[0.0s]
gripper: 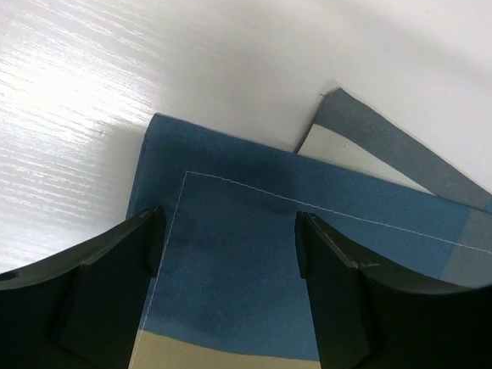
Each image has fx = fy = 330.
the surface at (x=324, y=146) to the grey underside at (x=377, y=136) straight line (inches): 1.1
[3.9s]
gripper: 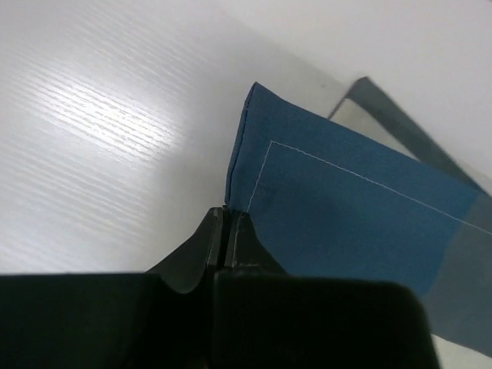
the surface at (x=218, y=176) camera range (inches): 8.7
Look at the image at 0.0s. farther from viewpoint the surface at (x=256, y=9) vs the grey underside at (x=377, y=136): grey underside at (x=377, y=136)
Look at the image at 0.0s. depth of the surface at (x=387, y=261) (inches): 3.6
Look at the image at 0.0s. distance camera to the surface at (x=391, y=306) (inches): 2.3
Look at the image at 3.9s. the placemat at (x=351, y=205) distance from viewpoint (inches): 8.6
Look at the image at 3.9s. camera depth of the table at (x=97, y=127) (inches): 8.0
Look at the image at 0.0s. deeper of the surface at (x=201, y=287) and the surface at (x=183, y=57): surface at (x=201, y=287)
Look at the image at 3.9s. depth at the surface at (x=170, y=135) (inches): 8.3
